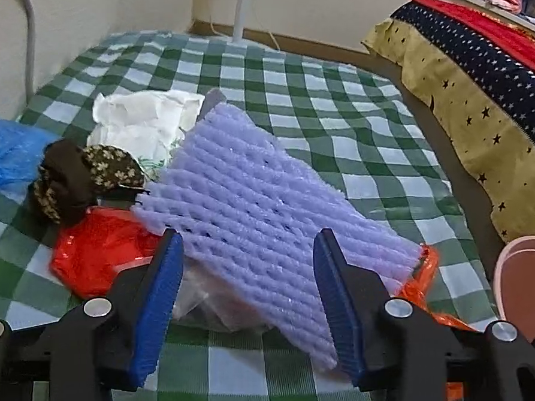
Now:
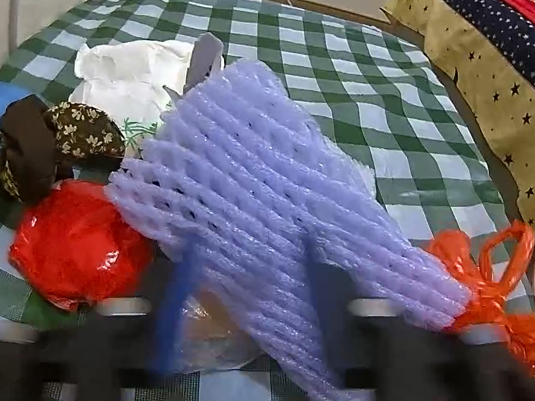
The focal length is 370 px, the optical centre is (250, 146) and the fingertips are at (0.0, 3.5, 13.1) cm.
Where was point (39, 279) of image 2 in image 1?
[78, 283]
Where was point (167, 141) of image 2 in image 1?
[177, 170]
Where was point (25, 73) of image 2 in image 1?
[45, 117]
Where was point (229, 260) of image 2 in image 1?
[237, 264]
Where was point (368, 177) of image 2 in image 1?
[339, 198]
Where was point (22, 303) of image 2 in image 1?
[64, 303]
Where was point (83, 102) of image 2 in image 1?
[108, 144]
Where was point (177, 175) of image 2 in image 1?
[187, 197]
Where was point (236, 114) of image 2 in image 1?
[230, 149]
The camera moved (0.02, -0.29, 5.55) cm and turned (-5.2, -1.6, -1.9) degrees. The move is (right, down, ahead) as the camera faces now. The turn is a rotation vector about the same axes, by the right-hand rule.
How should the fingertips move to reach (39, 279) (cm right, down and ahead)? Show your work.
Same point in image 1: (78, 283)
Lens distortion: too large to triangulate
Depth by eye ≈ 14.5 cm
Right of the camera ≈ -9.9 cm
Down from the camera ≈ 6.2 cm
From the fingertips = (right, down, depth) - fingertips = (-9.9, 6.2, 14.5) - (0.0, 3.5, 13.1) = (-9.9, 2.7, 1.4) cm
Between the fingers? no
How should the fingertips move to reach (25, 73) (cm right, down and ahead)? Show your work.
Same point in image 1: (45, 117)
Lens distortion: too large to triangulate
Depth by eye ≈ 26.4 cm
Right of the camera ≈ -18.9 cm
Down from the camera ≈ -6.1 cm
From the fingertips = (right, down, depth) - fingertips = (-18.9, -6.1, 26.4) - (0.0, 3.5, 13.1) = (-18.9, -9.6, 13.3) cm
Between the fingers? no
